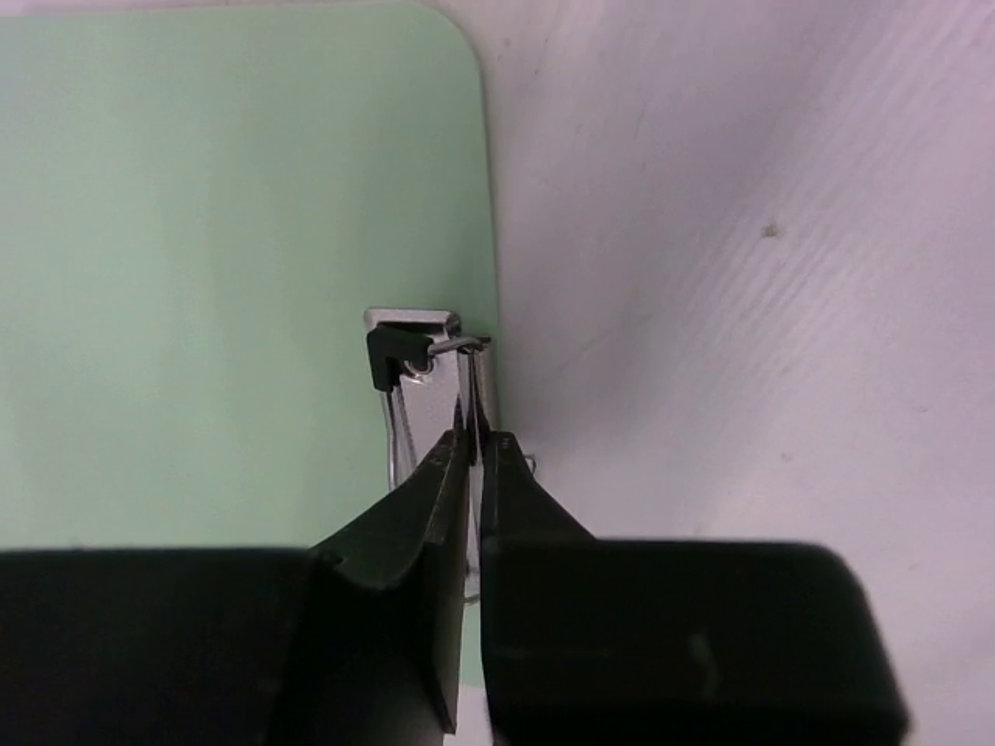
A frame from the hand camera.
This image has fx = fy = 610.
Prompt: Align with the green board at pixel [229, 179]: left or right? Answer in JSON.
Response: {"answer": "left"}

Prompt: teleop check: sideways distance from claw to the small metal clip? Use cm. Answer in JSON. Count right as positive.
Response: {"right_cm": -0.8}

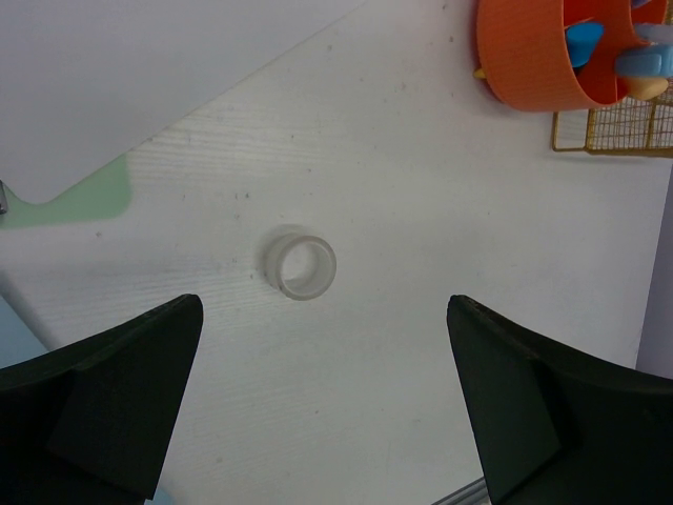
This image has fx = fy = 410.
Prompt: Align with the blue highlighter at pixel [583, 36]: left or right? Answer in JSON.
Response: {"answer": "right"}

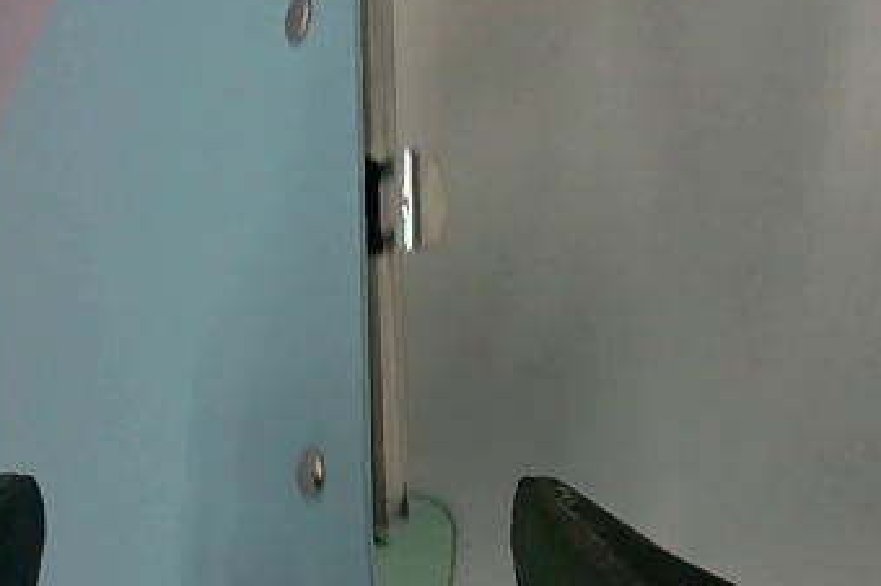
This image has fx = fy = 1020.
Prompt: Align with the blue board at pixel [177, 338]: left or right? Answer in JSON.
Response: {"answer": "left"}

